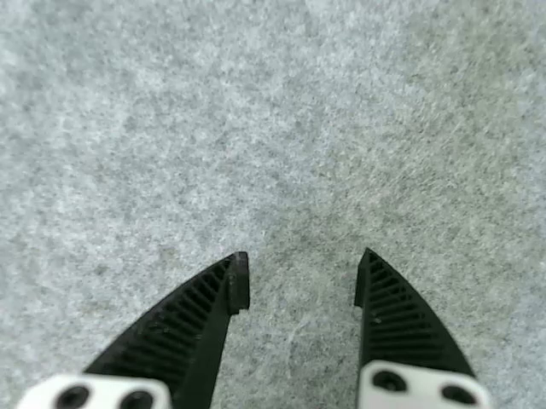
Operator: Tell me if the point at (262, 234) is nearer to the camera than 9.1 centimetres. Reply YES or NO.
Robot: NO.
